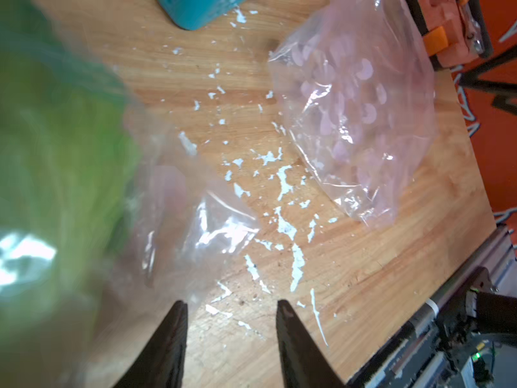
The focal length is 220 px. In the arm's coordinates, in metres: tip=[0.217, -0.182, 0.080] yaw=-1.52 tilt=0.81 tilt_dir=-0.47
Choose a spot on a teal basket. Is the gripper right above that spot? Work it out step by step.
Teal basket: at (191, 14)
Going straight down, the gripper lands at: (187, 283)
Gap right in the picture ≈ -0.011 m
Gap up in the picture ≈ 0.184 m
Picture right, in the arm's axes = (cos(yaw), sin(yaw)) = (cos(-1.52), sin(-1.52)) = (0.051, -0.999)
Picture up, in the arm's axes = (-sin(yaw), cos(yaw)) = (0.999, 0.051)
Move = gap right × picture right + gap up × picture up = -0.011 × (0.051, -0.999) + 0.184 × (0.999, 0.051) = (0.183, 0.020) m
Goal = tip + move = (0.217, -0.182) + (0.183, 0.020) = (0.400, -0.162) m
Length of the move = √(0.183² + 0.020²) = 0.184 m
Lined up (within 0.02 m)? 0.184 ≥ 0.02, so no
